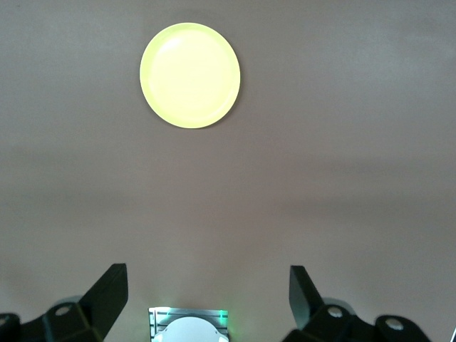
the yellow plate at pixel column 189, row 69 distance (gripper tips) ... 44 cm.
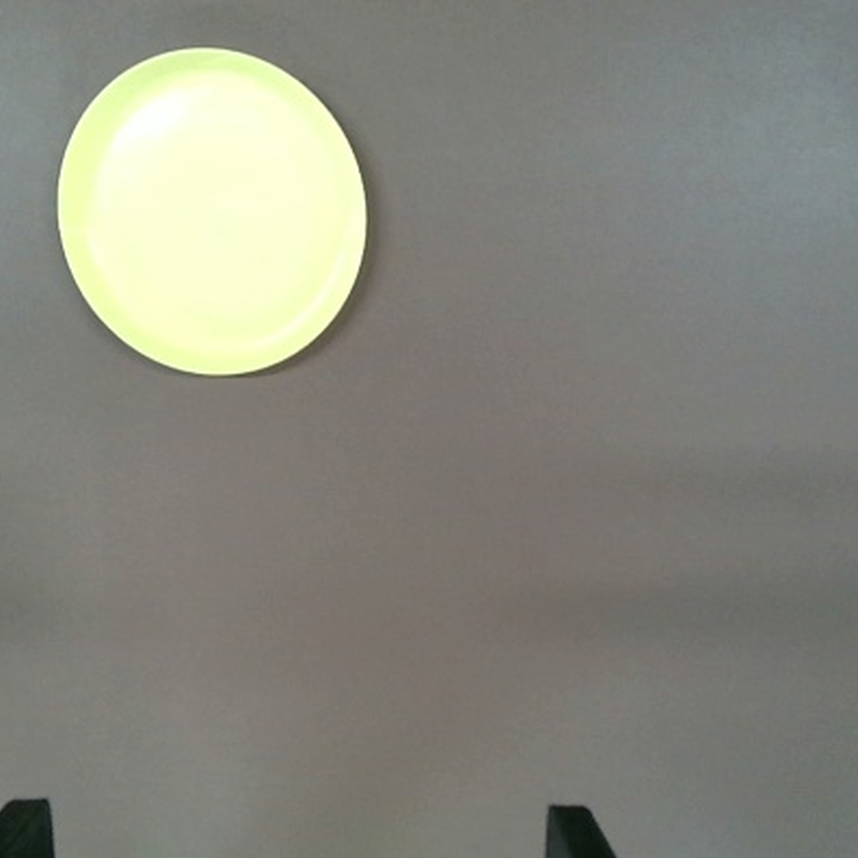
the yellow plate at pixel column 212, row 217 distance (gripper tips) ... 43 cm.
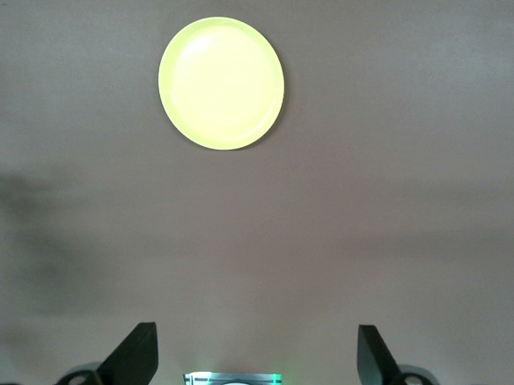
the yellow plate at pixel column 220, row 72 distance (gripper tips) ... 44 cm.
